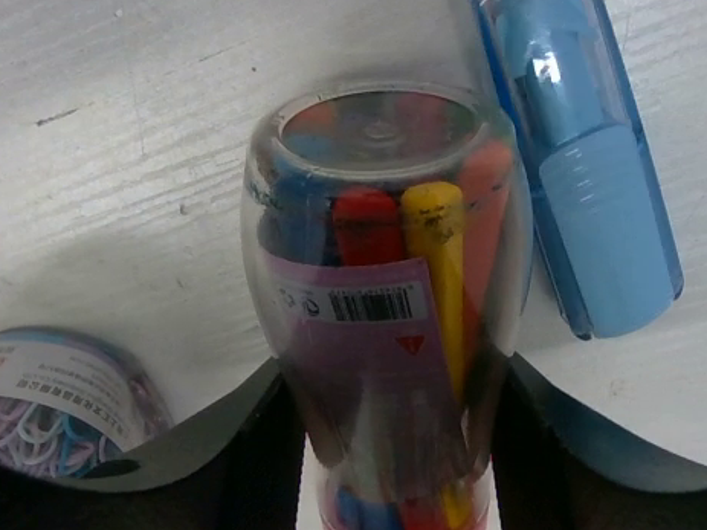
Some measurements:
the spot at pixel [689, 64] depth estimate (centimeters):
10.8
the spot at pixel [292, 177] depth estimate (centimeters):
8.6
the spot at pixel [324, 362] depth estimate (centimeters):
9.8
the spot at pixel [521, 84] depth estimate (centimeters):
10.2
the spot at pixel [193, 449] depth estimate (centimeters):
8.3
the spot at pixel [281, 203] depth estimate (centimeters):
8.6
